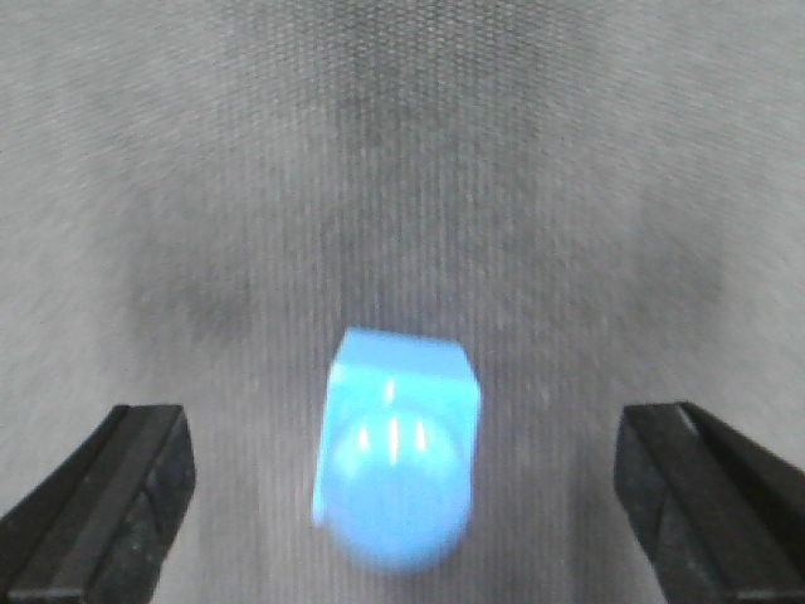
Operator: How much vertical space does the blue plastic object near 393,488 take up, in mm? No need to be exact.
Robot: 52 millimetres.
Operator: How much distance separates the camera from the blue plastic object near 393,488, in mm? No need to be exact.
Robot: 117 millimetres.
